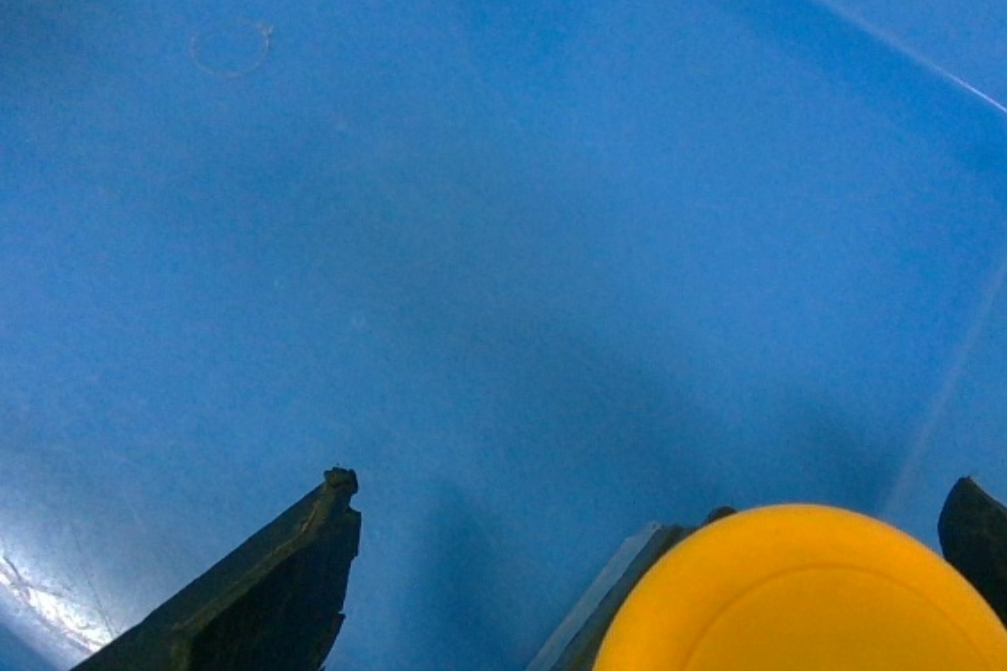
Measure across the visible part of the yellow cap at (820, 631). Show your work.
Real span ≈ 3.6 cm
Endpoints: (609, 631), (1004, 631)
Span in the image = 1004 - 609 = 395 px
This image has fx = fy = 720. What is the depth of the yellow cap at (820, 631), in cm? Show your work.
Distance = focal length * real span / span in the image = 720 * 3.6 / 395 = 6.6 cm
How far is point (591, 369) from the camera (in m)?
0.141
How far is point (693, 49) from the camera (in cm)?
17.4
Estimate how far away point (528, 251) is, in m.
0.149
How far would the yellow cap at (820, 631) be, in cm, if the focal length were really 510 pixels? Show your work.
Distance = focal length * real span / span in the image = 510 * 3.6 / 395 = 4.6 cm
